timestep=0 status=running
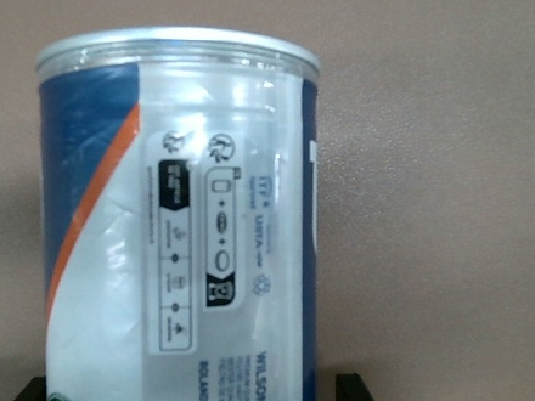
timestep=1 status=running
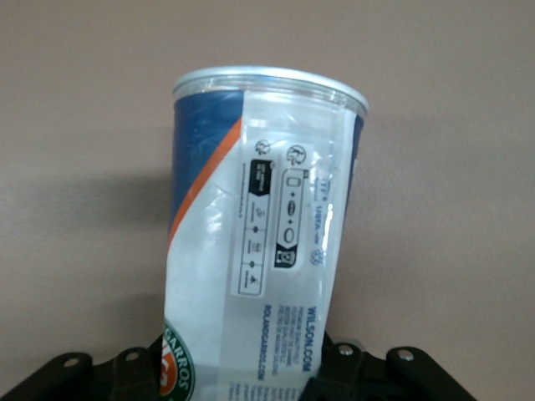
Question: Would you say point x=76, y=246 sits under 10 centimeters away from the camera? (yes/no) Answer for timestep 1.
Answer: No.

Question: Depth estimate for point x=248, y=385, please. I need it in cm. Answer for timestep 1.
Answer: Approx. 9.8 centimeters.

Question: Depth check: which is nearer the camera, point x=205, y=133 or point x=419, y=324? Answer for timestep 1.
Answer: Point x=205, y=133.

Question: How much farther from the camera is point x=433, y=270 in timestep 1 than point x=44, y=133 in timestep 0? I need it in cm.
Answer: 7.4 centimeters.

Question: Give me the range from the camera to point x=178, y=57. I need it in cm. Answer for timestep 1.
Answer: Approx. 17.8 centimeters.

